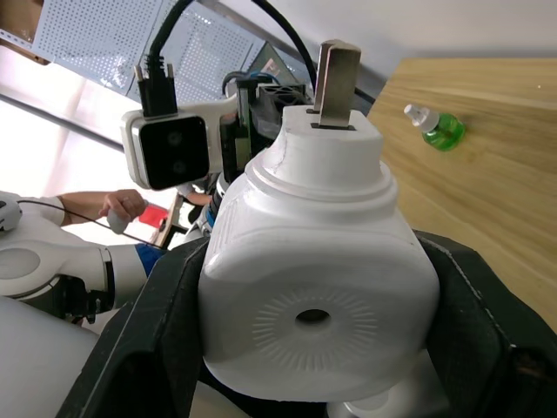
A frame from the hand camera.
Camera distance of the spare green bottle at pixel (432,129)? In camera coordinates, the spare green bottle at pixel (432,129) has a depth of 17.0 inches.
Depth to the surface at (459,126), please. Relative to the camera, the surface at (459,126) sits at a depth of 16.9 inches.
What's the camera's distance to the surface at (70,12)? The surface at (70,12) sits 48.5 inches from the camera.
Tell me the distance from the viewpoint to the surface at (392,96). The surface at (392,96) lies at roughly 24.2 inches from the camera.
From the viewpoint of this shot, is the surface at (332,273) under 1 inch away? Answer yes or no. No.
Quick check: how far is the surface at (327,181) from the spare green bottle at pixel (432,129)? In the real scene, the surface at (327,181) and the spare green bottle at pixel (432,129) are separated by 16.3 inches, point to point.
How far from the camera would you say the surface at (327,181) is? From the lens, the surface at (327,181) is about 2.8 inches away.
